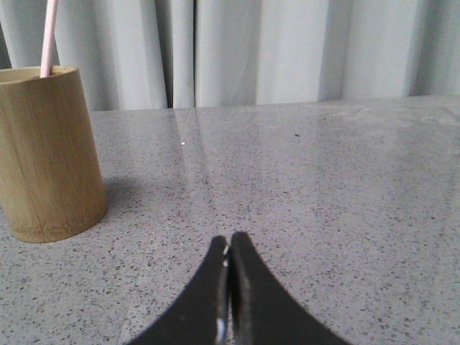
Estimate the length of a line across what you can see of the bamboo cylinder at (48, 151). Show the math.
Actual span ~ 12.6 cm
Edge pixels: (42, 78), (56, 239)
Apparent span = sqrt((56 - 42)**2 + (239 - 78)**2) = 162 px
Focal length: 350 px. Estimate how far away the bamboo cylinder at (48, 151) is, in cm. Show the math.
Distance = focal length * actual span / apparent span = 350 * 12.6 / 162 = 27.2 cm
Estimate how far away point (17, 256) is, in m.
0.271
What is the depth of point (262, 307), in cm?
7.2
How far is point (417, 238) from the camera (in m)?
0.272
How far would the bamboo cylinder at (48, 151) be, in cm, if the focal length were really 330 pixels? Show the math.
Distance = focal length * actual span / apparent span = 330 * 12.6 / 162 = 25.7 cm
